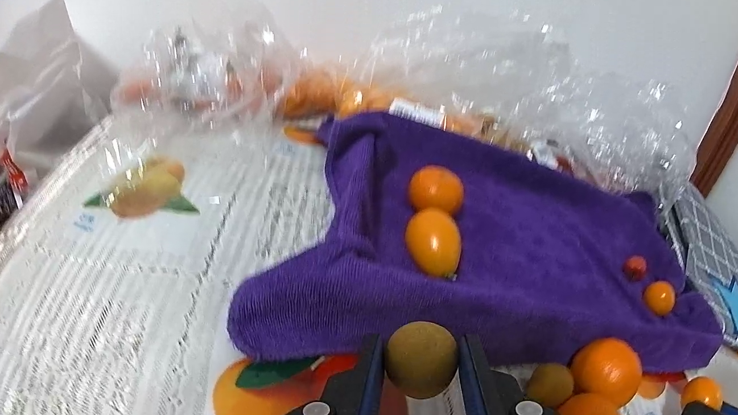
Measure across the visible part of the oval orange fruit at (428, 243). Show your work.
True span ≈ 3.1 cm
Endpoints: (405, 243), (460, 243)
Span in pixels = 460 − 405 = 55 px
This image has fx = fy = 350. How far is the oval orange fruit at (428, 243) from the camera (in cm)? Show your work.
Depth = focal length × true span / span in pixels = 350 × 3.1 / 55 = 19.7 cm
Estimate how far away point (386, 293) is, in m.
0.146
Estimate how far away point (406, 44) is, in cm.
34.4
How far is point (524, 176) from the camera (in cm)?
33.8
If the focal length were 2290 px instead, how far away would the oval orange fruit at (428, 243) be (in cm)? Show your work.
Depth = focal length × true span / span in pixels = 2290 × 3.1 / 55 = 129.1 cm
